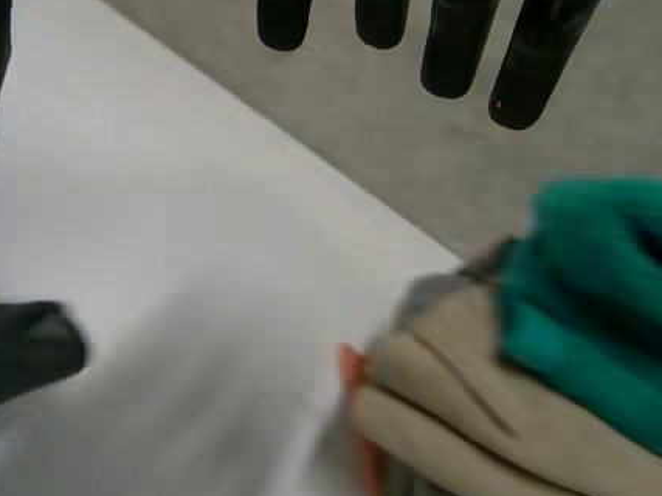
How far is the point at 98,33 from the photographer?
1.950 ft

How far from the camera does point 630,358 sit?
0.23 meters

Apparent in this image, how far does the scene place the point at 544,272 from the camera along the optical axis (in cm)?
24.1

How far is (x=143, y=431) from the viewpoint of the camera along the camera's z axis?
0.875ft

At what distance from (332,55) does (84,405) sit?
493 millimetres

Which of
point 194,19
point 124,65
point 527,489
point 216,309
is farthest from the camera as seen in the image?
point 194,19

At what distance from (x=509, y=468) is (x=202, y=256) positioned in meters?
0.24

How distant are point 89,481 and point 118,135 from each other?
0.964ft

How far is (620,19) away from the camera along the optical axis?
0.59 meters

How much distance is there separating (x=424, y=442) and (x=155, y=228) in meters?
0.23

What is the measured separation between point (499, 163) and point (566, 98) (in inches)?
3.40

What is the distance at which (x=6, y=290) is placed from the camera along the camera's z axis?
0.911 ft

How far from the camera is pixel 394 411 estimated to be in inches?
9.87

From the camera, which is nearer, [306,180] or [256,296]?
[256,296]

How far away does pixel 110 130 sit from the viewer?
1.493ft

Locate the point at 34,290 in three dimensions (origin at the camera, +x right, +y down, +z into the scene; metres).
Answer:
(-0.147, 0.021, 0.289)

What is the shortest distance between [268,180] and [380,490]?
0.32 metres

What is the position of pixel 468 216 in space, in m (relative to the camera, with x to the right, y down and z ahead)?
(0.148, -0.034, 0.689)

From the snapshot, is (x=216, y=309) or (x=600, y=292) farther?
(x=216, y=309)

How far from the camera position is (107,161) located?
0.42 m

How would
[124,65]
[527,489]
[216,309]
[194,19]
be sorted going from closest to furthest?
[527,489] → [216,309] → [124,65] → [194,19]

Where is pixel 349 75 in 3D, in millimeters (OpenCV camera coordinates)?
(18, -183, 658)
